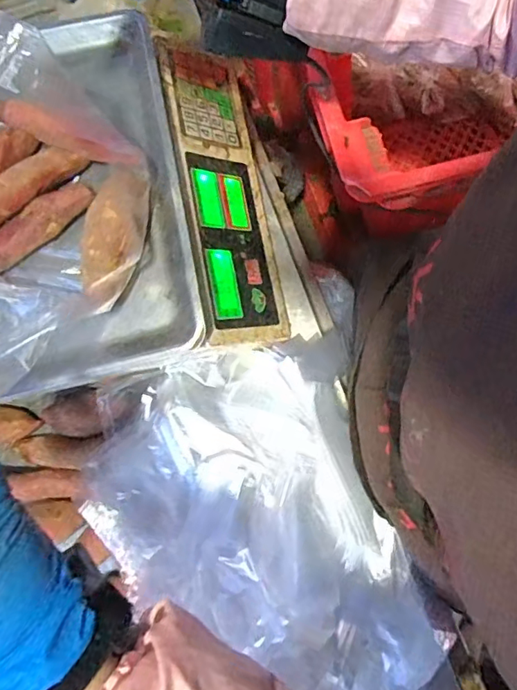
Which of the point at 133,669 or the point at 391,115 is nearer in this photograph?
the point at 133,669

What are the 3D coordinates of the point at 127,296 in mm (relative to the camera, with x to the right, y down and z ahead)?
(-107, -50, 456)

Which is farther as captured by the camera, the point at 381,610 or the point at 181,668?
the point at 381,610

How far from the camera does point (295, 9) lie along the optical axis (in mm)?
269

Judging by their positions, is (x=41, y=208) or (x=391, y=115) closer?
(x=41, y=208)

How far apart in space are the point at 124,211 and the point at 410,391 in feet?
0.911

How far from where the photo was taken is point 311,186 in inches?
41.98

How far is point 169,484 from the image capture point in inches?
19.08

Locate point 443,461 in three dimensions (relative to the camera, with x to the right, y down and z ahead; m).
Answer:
(0.084, 0.048, 0.226)

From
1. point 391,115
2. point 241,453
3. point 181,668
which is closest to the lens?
point 181,668

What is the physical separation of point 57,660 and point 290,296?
36.7cm

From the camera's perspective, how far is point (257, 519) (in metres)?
0.467

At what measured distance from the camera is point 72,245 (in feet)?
1.502

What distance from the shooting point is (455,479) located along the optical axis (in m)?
0.219

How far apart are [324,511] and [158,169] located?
0.331 metres

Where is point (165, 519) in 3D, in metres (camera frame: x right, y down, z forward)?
(-0.070, 0.134, 0.476)

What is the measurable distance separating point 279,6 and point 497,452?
0.926 ft

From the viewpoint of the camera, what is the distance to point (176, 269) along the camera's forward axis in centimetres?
44.4

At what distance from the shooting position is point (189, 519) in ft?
1.560

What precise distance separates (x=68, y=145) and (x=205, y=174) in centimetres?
12.3

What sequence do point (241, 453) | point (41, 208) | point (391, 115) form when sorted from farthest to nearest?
point (391, 115), point (241, 453), point (41, 208)

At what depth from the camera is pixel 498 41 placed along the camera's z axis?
0.268m

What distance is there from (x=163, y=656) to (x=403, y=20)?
34.8 centimetres
